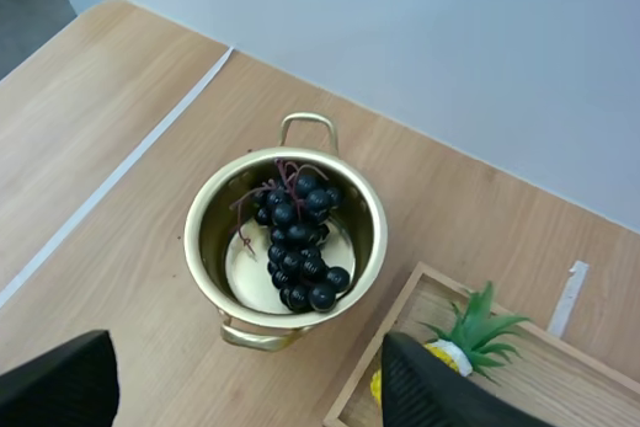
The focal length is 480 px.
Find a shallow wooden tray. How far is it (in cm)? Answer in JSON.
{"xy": [558, 384], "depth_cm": 38.7}
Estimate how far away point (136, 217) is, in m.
0.484
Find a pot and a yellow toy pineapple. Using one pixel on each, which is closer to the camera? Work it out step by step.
Pot: at (218, 240), depth ≈ 43.7 cm
Yellow toy pineapple: at (464, 347), depth ≈ 35.3 cm
Depths: 35.3 < 43.7
Answer: yellow toy pineapple
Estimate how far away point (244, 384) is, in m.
0.404
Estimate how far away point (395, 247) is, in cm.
45.8
